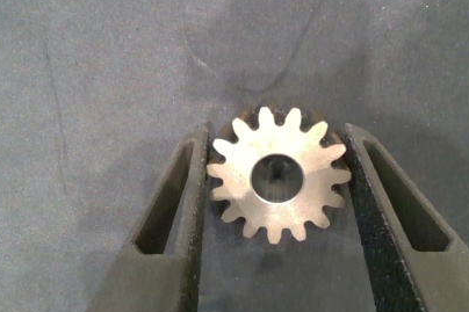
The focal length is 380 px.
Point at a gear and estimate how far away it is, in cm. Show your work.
Pixel: (276, 173)
Endpoints: (279, 125), (279, 240)
Span in pixels = 240 - 125 = 115 px
Physical span ≈ 3.6 cm
Distance from the camera = focal length * physical span / span in pixels = 380 * 3.6 / 115 = 11.9 cm
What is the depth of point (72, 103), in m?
0.136
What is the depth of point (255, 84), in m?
0.125
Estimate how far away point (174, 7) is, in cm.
12.2
